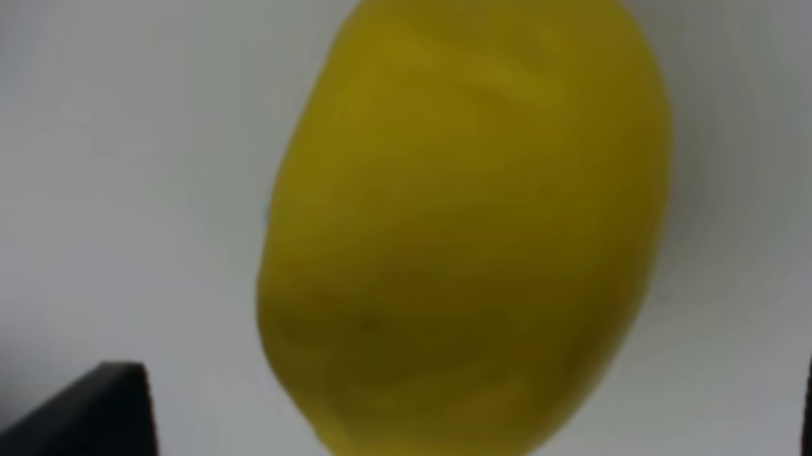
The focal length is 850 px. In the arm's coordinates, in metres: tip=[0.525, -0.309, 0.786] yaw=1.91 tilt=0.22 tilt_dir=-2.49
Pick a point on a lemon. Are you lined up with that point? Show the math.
Lemon: at (461, 220)
Going straight down, the gripper lands at: (483, 402)
Gap right in the picture ~ -0.004 m
Gap up in the picture ~ 0.026 m
Picture right, in the arm's axes = (cos(yaw), sin(yaw)) = (cos(1.91), sin(1.91)) = (-0.333, 0.943)
Picture up, in the arm's axes = (-sin(yaw), cos(yaw)) = (-0.943, -0.333)
Move = gap right * picture right + gap up * picture up = -0.004 * (-0.333, 0.943) + 0.026 * (-0.943, -0.333) = (-0.023, -0.012) m
Goal = tip + move = (0.525, -0.309) + (-0.023, -0.012) = (0.502, -0.321) m
Distance to move = sqrt((-0.023)**2 + (-0.012)**2) = 0.026 m
Lined up (within 0.02 m)? 0.026 >= 0.02, so no
